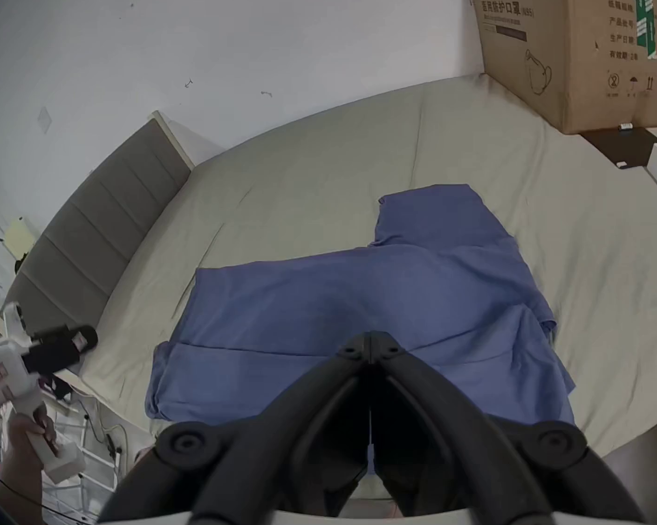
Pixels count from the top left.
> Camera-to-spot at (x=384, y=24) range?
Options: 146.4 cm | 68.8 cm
68.8 cm
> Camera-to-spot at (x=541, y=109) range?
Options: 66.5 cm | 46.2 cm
46.2 cm
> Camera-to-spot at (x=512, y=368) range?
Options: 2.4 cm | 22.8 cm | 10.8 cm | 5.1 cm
22.8 cm
